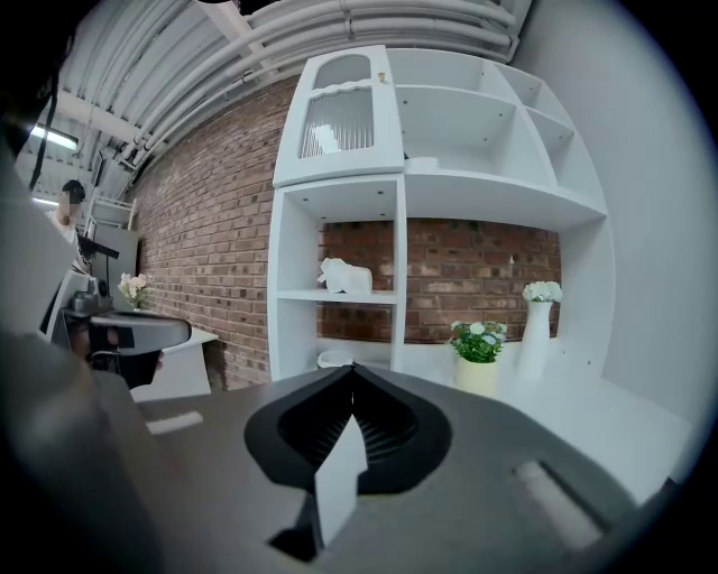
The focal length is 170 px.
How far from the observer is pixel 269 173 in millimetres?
688

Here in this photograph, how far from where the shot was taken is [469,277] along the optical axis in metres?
0.557

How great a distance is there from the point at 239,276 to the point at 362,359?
0.673 meters

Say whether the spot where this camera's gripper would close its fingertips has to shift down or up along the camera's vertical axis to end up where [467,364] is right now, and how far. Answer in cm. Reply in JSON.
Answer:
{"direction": "down", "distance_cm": 16.2}

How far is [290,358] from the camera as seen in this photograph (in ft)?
1.276

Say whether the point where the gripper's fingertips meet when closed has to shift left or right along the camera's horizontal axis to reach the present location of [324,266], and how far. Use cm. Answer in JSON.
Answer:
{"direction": "left", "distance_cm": 5.9}

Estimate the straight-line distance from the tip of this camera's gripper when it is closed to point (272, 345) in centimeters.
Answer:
31.7

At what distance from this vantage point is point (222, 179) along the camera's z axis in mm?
744

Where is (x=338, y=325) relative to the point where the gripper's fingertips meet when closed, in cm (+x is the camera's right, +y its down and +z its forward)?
(-6.9, 10.7, 53.1)

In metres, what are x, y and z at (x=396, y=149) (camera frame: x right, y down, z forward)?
(0.077, -0.270, 0.283)

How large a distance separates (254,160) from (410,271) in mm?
973

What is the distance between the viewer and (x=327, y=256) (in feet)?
2.109

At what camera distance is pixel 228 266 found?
72.7 cm

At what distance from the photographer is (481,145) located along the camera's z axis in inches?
17.32

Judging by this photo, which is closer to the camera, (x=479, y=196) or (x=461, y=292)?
(x=479, y=196)

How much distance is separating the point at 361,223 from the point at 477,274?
1.550 feet

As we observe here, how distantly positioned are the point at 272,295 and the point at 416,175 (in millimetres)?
394

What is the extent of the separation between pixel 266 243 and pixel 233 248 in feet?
0.688

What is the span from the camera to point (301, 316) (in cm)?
44.8

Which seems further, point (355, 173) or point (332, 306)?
point (332, 306)

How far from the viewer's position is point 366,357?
534mm

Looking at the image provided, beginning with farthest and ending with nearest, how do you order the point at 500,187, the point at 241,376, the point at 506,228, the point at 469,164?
the point at 241,376 > the point at 506,228 > the point at 469,164 > the point at 500,187

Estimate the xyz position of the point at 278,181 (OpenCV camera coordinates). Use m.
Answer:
(-0.180, -0.235, 0.332)

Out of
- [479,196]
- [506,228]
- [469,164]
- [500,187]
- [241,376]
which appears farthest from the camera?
[241,376]

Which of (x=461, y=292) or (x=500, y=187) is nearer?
(x=500, y=187)

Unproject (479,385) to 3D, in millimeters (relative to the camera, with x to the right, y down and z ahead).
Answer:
(318, 265, 349)

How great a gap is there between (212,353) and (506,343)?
1.402 metres
